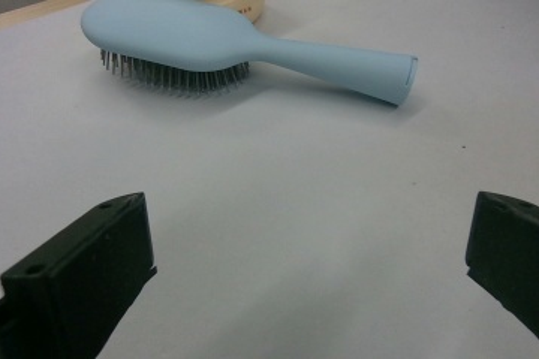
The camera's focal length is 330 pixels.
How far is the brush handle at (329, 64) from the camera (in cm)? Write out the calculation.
Real span ≈ 10.2 cm
Edges: (254, 50), (412, 81)
Apparent span = √((412 - 254)² + (81 - 50)²) = 161 px
Depth = focal length · real span / apparent span = 330 · 10.2 / 161 = 20.9 cm
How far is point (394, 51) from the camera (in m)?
0.261
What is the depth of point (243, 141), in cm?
20.1
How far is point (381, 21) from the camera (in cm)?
29.2
